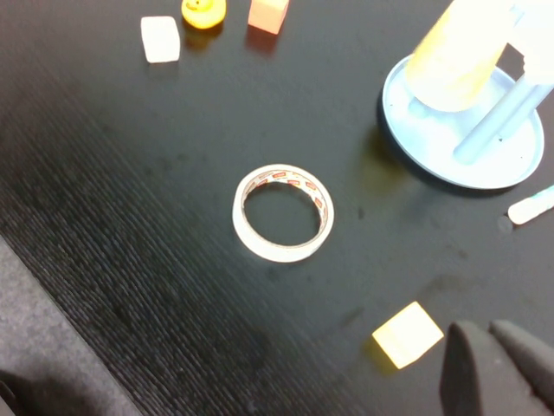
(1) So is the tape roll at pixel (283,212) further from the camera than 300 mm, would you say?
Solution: yes
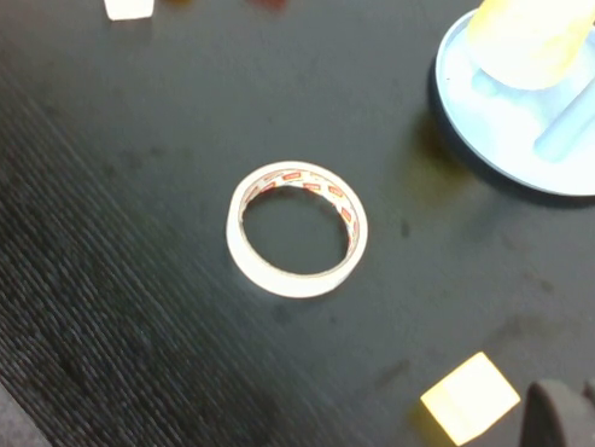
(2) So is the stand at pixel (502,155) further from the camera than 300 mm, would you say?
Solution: yes
